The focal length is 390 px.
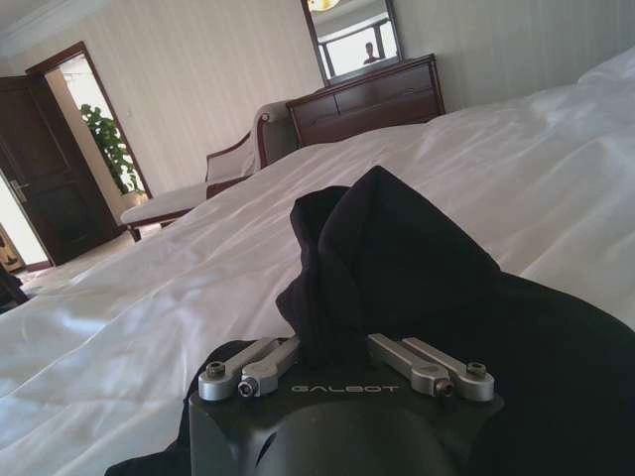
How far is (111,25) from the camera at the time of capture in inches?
149.28

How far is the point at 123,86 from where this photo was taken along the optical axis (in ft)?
13.226

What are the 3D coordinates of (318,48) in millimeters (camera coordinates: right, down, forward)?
(56, -1633, 3262)

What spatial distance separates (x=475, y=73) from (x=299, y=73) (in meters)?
1.479

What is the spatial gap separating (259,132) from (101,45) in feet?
7.520

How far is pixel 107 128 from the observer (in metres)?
4.469

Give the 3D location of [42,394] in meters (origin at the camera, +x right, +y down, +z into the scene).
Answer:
(-0.257, 0.146, 0.366)

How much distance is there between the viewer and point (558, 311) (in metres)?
0.243

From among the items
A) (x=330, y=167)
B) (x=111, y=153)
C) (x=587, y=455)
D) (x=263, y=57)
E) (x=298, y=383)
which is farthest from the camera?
(x=111, y=153)

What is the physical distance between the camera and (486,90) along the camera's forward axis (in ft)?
10.111

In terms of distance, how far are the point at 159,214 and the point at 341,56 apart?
212.5 centimetres

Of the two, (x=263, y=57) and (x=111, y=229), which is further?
(x=111, y=229)

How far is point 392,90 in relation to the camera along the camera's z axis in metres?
2.819

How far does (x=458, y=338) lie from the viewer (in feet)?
0.785

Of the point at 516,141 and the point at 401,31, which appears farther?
the point at 401,31

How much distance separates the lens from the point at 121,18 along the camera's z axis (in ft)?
12.240

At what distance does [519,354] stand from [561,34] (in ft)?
11.326
